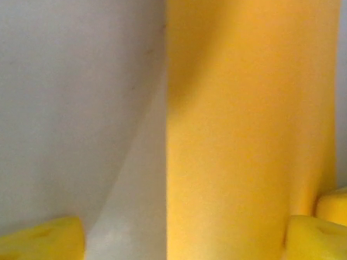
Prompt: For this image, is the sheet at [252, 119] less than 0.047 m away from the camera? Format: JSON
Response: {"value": false}

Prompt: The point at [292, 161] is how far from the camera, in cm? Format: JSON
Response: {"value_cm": 12.8}

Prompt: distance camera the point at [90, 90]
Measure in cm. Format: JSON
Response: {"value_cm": 9.0}

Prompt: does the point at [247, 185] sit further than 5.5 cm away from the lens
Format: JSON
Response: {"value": true}

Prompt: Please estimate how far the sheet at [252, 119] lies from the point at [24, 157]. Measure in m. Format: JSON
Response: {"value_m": 0.078}

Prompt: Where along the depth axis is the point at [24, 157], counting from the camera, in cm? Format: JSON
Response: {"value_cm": 8.6}

